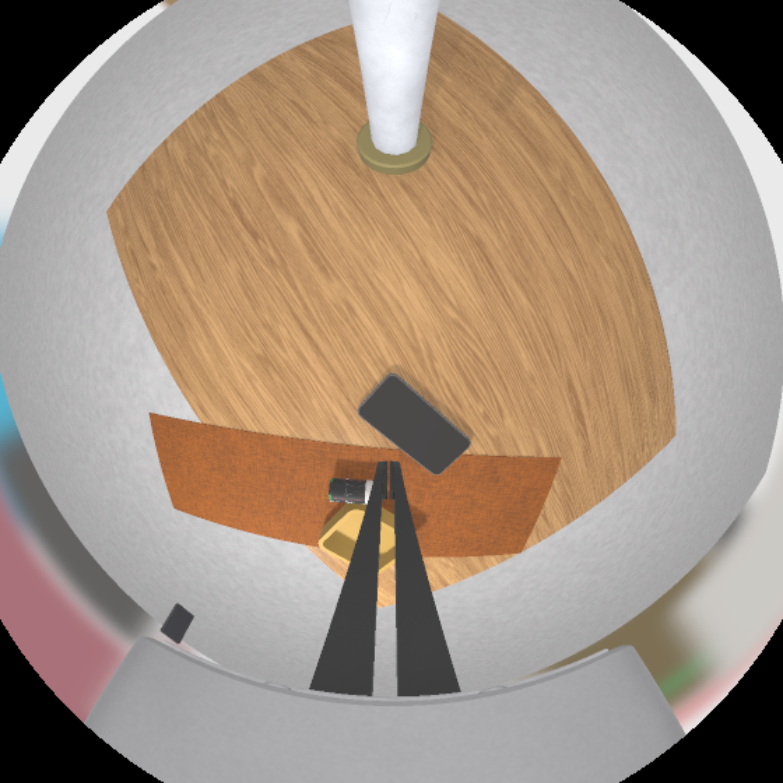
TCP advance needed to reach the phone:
18.8 cm
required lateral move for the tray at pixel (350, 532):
Left
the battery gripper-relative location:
Left: 5.2 cm; down: 12.6 cm; forward: 17.3 cm
